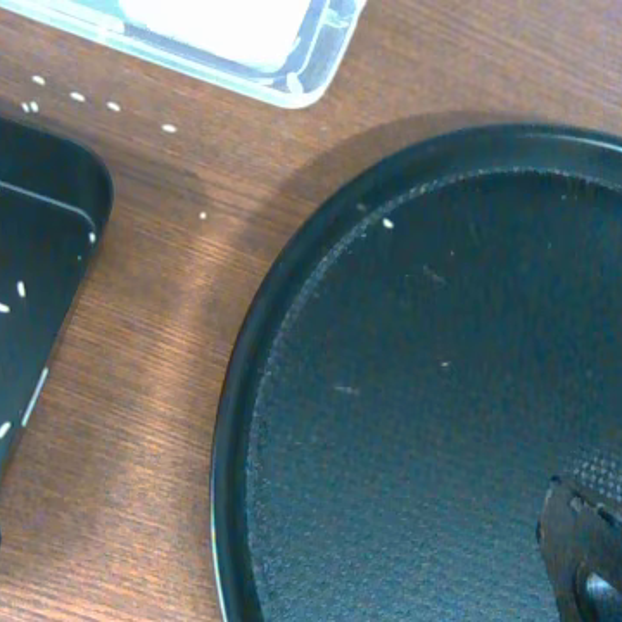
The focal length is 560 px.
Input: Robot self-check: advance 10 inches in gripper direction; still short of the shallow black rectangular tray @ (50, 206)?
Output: No
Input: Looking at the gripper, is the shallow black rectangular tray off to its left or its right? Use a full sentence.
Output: In the photo, the shallow black rectangular tray is found to the left of the gripper.
